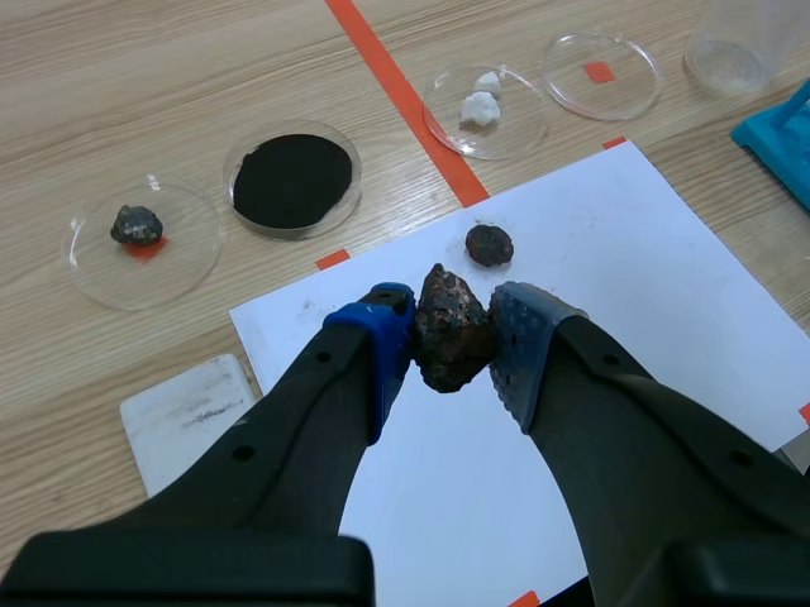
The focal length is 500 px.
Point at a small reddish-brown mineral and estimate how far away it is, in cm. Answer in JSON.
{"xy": [457, 340], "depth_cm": 13.0}
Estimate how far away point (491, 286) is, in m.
0.296
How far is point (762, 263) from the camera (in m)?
0.311
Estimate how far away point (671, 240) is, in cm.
31.5
